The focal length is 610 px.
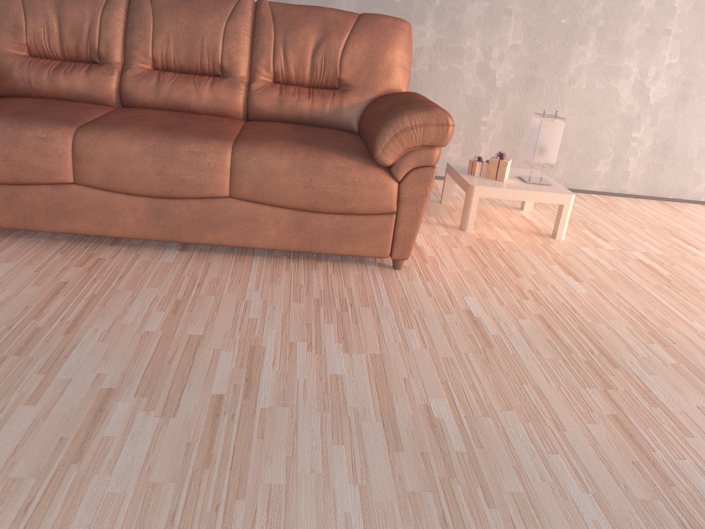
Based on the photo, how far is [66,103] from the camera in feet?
8.43

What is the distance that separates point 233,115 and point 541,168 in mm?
2298

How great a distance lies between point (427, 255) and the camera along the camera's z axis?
267cm

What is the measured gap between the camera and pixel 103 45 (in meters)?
2.70

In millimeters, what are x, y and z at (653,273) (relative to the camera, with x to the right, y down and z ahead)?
(1375, 43, 2793)

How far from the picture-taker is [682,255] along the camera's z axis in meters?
3.11

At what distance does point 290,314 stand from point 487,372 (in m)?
0.65

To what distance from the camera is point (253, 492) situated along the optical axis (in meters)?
1.24

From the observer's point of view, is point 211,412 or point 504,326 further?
point 504,326

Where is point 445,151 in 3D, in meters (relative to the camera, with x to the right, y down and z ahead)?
(0.62, -0.75, 4.06)

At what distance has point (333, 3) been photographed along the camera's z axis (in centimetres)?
367

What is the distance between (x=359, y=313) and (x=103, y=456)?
38.7 inches

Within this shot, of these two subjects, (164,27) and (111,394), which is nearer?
(111,394)

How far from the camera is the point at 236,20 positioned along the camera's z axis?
276cm

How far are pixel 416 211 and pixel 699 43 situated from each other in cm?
280

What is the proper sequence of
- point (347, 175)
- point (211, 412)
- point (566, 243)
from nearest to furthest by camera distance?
point (211, 412) → point (347, 175) → point (566, 243)

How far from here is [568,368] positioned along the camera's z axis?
6.13 feet

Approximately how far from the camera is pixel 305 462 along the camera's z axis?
4.39 feet

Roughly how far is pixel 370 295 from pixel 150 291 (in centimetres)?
76

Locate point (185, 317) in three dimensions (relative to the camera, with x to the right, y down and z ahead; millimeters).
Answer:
(-519, 164, 1898)

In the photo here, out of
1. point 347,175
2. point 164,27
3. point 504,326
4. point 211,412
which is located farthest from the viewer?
point 164,27

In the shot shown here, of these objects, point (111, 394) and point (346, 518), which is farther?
point (111, 394)

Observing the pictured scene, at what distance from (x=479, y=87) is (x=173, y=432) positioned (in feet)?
10.5
